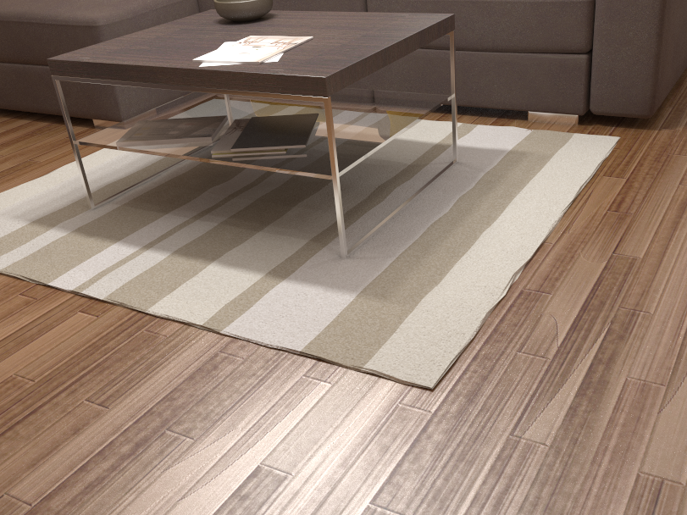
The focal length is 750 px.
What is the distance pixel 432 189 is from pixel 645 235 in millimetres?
767

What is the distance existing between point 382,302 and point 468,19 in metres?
1.67

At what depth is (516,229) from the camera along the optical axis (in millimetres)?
2340

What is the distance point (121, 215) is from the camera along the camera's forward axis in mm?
2745

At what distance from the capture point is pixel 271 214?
8.63 feet

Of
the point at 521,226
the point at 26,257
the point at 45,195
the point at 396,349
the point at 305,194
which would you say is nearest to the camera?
the point at 396,349

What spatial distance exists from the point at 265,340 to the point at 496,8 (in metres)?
1.90

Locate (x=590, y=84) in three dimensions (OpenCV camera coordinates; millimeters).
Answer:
(1018, -712, 3069)

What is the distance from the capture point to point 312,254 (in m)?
2.32

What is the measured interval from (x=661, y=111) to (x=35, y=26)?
291cm

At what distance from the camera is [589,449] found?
1.47 meters

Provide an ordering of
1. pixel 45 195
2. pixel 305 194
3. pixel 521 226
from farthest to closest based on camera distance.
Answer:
pixel 45 195, pixel 305 194, pixel 521 226

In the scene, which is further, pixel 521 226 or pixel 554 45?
pixel 554 45

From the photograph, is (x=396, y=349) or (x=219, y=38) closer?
(x=396, y=349)

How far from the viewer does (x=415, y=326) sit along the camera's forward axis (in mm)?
1903

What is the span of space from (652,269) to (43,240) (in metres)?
1.97

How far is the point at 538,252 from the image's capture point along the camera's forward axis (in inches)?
87.0

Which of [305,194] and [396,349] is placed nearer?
[396,349]

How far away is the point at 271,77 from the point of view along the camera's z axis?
212cm

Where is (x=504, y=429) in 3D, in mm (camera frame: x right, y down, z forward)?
(336, 358, 1548)

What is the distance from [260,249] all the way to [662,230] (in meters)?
1.24

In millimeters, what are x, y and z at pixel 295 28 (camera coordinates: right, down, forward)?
(-168, -804, 2665)

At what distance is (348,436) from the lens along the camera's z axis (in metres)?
1.58
